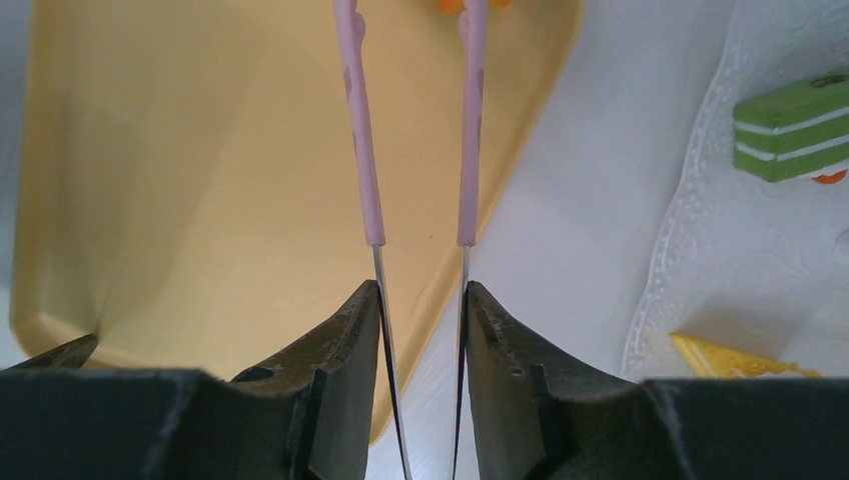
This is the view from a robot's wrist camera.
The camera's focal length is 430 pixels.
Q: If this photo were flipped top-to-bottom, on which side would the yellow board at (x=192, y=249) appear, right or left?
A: left
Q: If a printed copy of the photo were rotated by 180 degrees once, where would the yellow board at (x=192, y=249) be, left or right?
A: right
